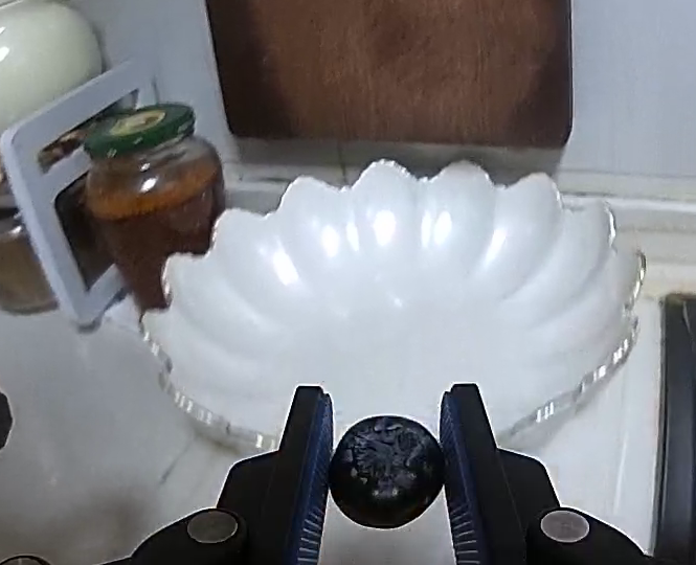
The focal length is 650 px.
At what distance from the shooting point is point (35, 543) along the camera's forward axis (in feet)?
1.018

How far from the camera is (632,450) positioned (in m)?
0.307

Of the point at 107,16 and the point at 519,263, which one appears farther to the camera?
the point at 107,16

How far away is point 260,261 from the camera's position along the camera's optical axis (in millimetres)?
451

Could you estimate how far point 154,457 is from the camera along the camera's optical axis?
14.23 inches

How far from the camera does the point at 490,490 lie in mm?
86

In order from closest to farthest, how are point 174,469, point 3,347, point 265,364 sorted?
point 174,469 < point 265,364 < point 3,347

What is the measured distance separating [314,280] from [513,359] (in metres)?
0.156

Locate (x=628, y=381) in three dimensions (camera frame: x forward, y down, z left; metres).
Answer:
(0.348, 0.060, -0.162)

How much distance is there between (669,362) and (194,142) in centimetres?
34.3

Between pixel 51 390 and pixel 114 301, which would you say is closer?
pixel 51 390

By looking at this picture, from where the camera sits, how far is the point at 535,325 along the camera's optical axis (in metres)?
0.392

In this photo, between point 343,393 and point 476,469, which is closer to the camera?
point 476,469

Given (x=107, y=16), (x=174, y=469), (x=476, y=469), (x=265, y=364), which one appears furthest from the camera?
(x=107, y=16)

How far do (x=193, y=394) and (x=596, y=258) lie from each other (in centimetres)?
24.7

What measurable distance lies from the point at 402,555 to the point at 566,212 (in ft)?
0.798

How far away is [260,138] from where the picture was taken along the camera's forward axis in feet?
1.654

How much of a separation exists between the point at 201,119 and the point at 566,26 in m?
0.329

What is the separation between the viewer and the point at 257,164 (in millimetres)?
560

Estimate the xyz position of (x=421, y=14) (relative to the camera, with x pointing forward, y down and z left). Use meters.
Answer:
(0.394, -0.175, -0.047)

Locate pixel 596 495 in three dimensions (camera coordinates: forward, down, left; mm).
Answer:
(289, 107, -120)

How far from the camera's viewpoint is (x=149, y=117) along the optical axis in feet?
1.434

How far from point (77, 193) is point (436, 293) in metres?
0.275
